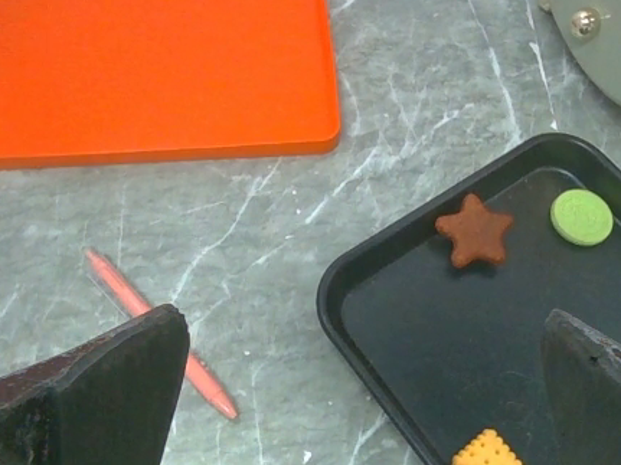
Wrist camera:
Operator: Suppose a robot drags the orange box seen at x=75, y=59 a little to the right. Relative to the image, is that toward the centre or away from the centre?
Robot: toward the centre
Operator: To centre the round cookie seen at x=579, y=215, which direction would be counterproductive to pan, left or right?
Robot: left
